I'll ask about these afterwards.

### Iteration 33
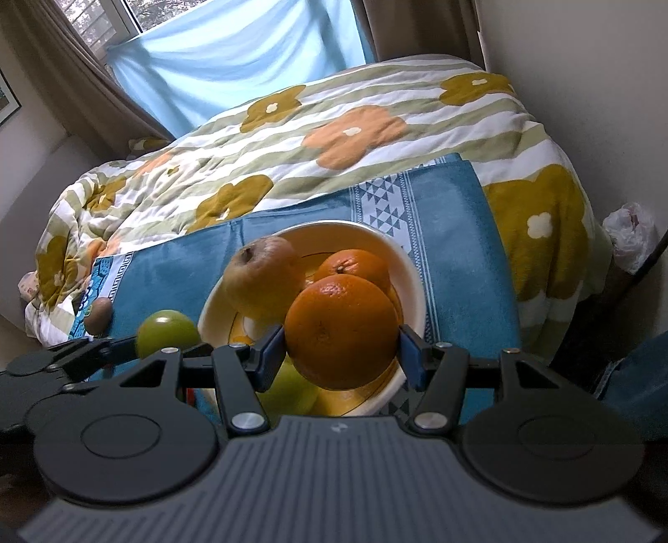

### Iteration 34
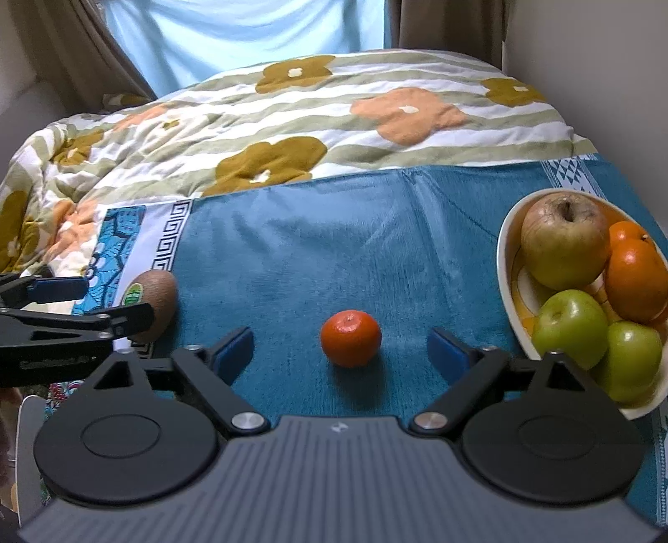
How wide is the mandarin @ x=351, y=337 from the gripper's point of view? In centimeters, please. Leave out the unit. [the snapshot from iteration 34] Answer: 3.7
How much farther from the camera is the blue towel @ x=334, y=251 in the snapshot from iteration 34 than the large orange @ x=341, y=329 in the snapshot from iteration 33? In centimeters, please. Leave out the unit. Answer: 13.0
